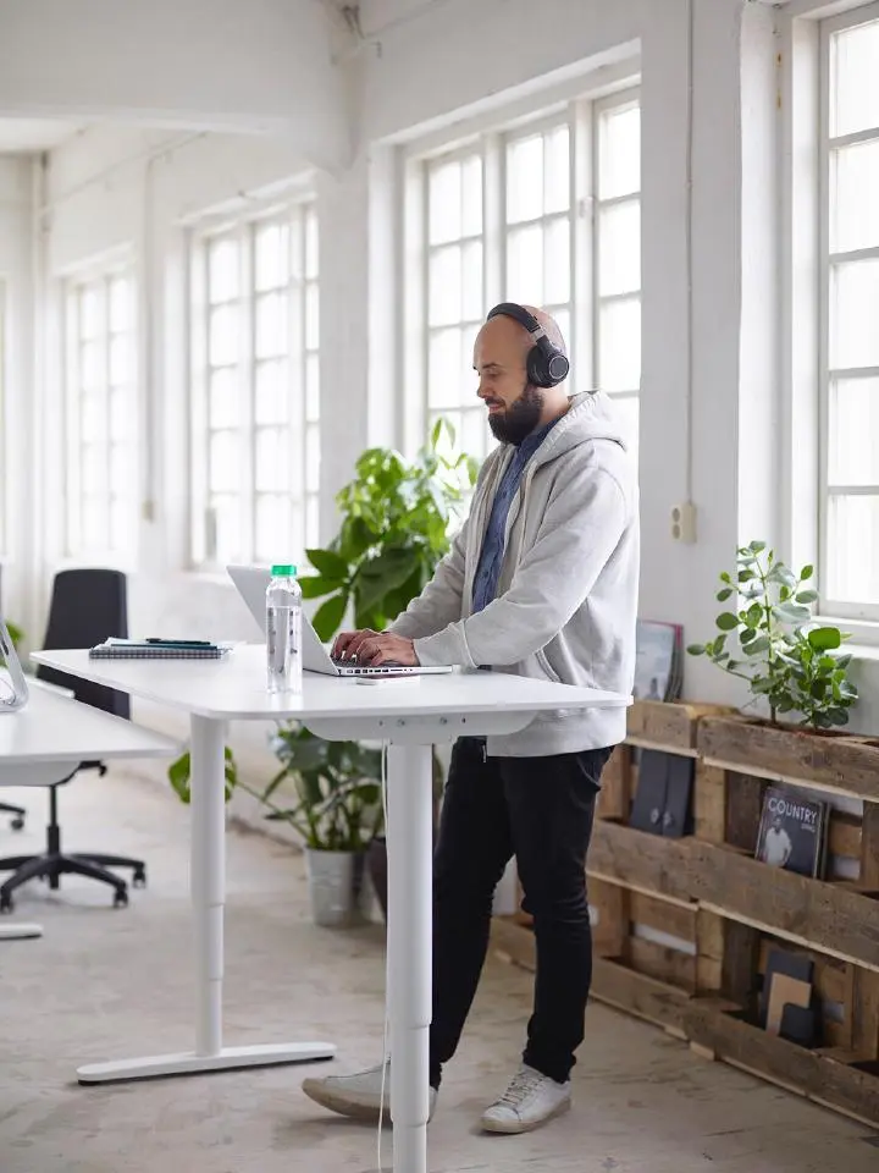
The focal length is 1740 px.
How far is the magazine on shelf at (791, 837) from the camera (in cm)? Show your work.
Endpoints: (791, 786), (791, 872)
Physical span: about 18.9 cm
Apparent span = 872 - 786 = 86 px
Depth = focal length * physical span / apparent span = 1740 * 18.9 / 86 = 382.4 cm
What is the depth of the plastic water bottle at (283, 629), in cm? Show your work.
Endpoints: (284, 564), (283, 693)
Physical span: about 22.9 cm
Apparent span = sqrt((284 - 283)^2 + (693 - 564)^2) = 129 px
Depth = focal length * physical span / apparent span = 1740 * 22.9 / 129 = 308.9 cm
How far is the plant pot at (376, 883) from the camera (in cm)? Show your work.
Endpoints: (382, 835), (383, 919)
Physical span: about 24.4 cm
Apparent span = sqrt((383 - 382)^2 + (919 - 835)^2) = 84 px
Depth = focal length * physical span / apparent span = 1740 * 24.4 / 84 = 505.4 cm
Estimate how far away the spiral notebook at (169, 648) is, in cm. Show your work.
Endpoints: (91, 648), (231, 649)
Physical span: about 28.3 cm
Apparent span = sqrt((231 - 91)^2 + (649 - 648)^2) = 140 px
Depth = focal length * physical span / apparent span = 1740 * 28.3 / 140 = 351.7 cm
